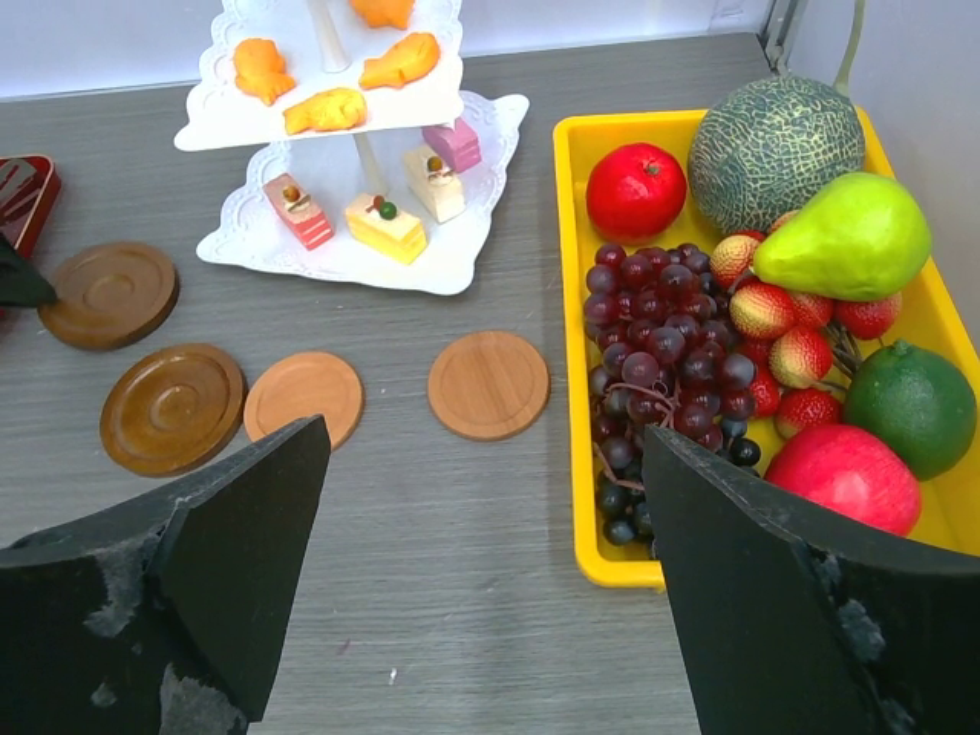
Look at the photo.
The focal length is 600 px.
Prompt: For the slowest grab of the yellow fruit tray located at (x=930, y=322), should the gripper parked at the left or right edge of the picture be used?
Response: left

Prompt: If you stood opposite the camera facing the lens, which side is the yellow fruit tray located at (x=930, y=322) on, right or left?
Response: left

